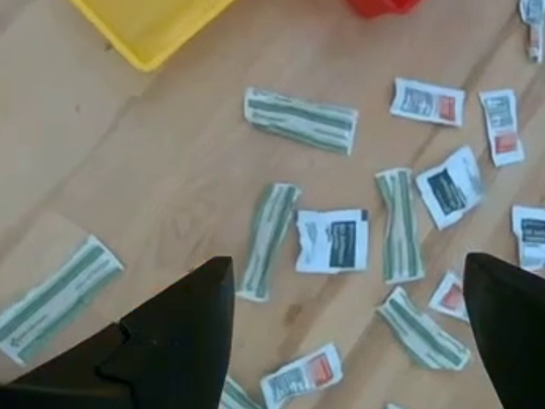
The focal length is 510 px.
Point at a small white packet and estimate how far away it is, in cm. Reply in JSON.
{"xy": [314, 373], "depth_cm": 37.1}
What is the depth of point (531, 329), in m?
0.080
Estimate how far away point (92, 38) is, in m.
0.344
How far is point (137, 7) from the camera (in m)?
0.350
